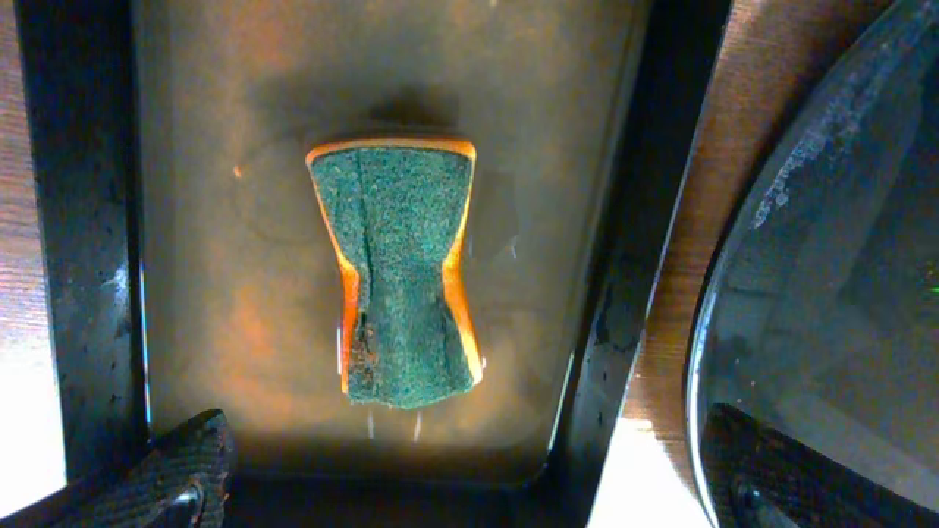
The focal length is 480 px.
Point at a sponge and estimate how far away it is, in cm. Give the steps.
Pixel: (398, 272)
Edge pixels: (391, 138), (397, 408)
Size in pixels = sqrt((397 - 391)^2 + (408 - 138)^2) = 270 px
Actual size: about 9.5 cm
Depth = focal length * actual size / size in pixels = 480 * 9.5 / 270 = 16.9 cm
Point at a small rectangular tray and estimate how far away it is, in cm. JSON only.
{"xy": [192, 220], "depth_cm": 17.8}
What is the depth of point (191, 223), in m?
0.178
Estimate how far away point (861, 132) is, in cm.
19.0
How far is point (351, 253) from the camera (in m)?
0.161
